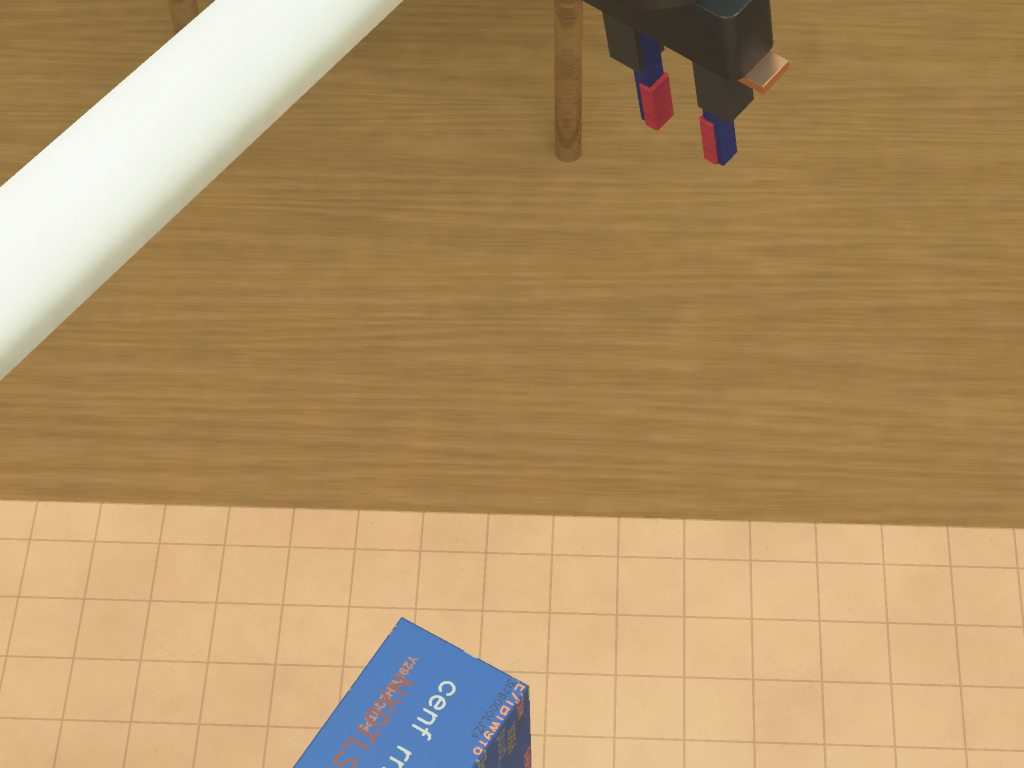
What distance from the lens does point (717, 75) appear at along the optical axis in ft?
3.278

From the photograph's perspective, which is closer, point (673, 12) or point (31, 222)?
point (31, 222)

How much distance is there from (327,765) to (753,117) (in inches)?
62.42

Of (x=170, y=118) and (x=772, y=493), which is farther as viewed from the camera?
(x=772, y=493)

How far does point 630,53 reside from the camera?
1.042 m

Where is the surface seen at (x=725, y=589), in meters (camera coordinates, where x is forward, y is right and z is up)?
(1.027, 0.102, -0.098)

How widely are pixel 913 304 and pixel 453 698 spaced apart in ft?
4.644

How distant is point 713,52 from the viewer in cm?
97.2

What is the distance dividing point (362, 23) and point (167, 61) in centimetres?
7.7

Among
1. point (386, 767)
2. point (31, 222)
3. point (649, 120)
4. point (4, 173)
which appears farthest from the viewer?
point (4, 173)

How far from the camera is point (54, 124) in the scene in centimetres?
226.4

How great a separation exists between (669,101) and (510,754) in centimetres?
41.1

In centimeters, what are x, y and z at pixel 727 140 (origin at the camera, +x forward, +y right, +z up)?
(105.7, 10.6, 12.0)

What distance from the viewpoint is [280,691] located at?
100.1 centimetres

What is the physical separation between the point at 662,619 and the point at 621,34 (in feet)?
0.922

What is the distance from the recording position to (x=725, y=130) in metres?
1.049

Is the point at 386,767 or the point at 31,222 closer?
the point at 31,222

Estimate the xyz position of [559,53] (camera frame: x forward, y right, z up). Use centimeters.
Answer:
(209.1, 4.6, 32.2)

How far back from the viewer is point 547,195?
2194mm

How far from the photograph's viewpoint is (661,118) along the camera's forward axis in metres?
1.083

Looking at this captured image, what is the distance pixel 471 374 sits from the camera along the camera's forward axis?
2068 mm

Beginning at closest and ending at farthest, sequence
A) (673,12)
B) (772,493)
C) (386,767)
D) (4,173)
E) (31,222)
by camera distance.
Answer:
(31,222) → (386,767) → (673,12) → (772,493) → (4,173)

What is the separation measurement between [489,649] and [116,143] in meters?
0.420
